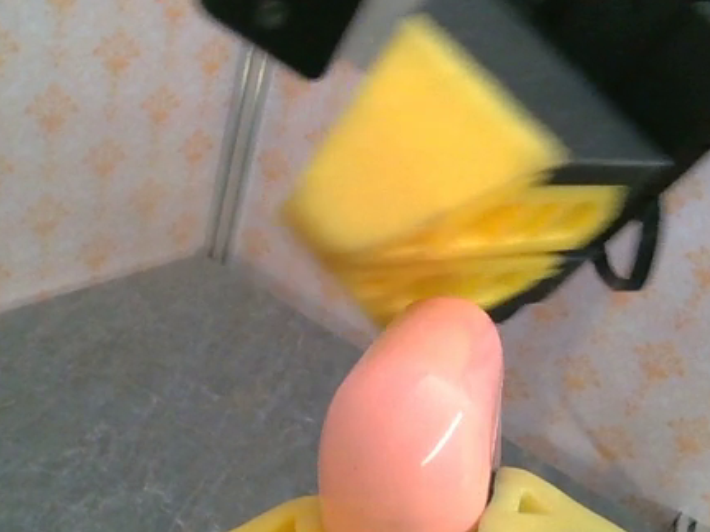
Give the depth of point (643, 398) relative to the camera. 724 millimeters
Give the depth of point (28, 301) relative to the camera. 764 millimeters
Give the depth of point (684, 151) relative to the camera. 131 millimeters
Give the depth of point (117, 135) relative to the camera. 780 millimeters
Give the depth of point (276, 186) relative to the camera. 938 millimeters
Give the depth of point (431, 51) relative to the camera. 98 millimeters
